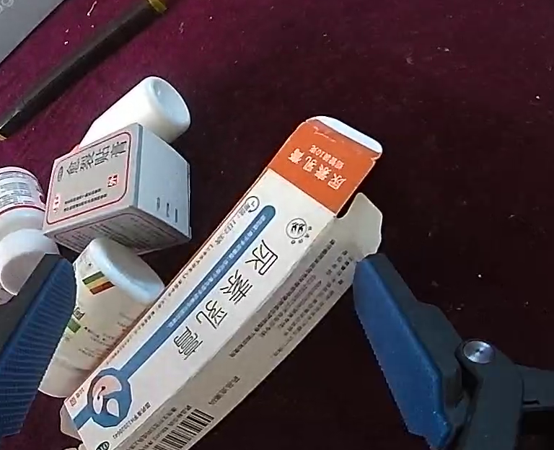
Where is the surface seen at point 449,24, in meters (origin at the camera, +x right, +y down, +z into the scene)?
(0.068, -0.072, 0.148)

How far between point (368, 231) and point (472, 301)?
0.038 meters

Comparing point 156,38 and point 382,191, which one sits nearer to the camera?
point 382,191

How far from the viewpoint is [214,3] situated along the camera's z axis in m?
0.215

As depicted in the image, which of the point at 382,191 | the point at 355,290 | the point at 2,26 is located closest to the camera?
the point at 355,290

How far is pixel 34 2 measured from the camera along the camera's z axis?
0.289m

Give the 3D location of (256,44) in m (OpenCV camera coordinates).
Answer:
(-0.008, -0.081, 0.189)

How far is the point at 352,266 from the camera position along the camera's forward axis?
0.132m

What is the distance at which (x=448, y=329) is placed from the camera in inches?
3.44

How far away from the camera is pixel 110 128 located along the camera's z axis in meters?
0.173

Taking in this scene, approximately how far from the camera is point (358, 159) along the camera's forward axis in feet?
0.421

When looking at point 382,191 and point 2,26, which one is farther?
point 2,26

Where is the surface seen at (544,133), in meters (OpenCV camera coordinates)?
(0.085, -0.024, 0.120)

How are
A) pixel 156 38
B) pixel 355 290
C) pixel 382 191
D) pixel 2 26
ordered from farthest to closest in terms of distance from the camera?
pixel 2 26, pixel 156 38, pixel 382 191, pixel 355 290

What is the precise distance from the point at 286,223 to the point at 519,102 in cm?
8.6

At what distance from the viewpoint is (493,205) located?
4.79 inches

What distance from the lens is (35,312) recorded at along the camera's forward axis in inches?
3.38

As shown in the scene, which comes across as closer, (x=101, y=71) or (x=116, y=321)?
(x=116, y=321)

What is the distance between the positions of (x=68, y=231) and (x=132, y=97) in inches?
2.40

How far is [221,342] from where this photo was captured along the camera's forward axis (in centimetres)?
12.3

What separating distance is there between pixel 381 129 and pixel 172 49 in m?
0.128

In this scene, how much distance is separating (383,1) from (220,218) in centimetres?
11.1

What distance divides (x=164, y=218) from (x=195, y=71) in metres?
0.087
